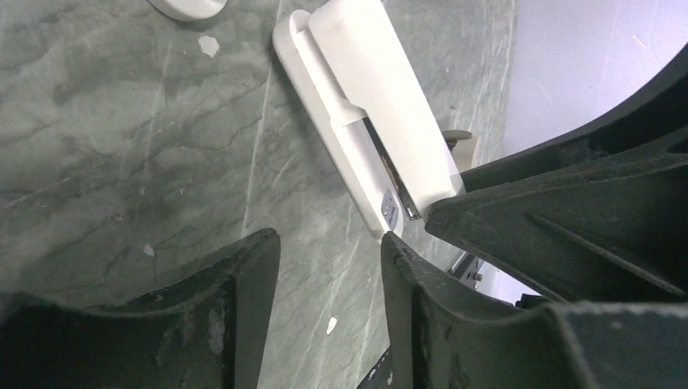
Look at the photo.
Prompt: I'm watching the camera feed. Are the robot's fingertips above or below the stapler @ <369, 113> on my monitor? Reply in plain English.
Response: The robot's fingertips appear below the stapler @ <369, 113> in the image.

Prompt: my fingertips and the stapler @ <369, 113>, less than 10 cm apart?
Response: yep

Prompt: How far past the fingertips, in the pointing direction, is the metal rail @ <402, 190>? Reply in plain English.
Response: The metal rail @ <402, 190>: 1.7 cm.

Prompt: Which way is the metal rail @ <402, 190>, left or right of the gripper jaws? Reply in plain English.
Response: Right!

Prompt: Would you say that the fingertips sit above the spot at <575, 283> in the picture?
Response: Yep.

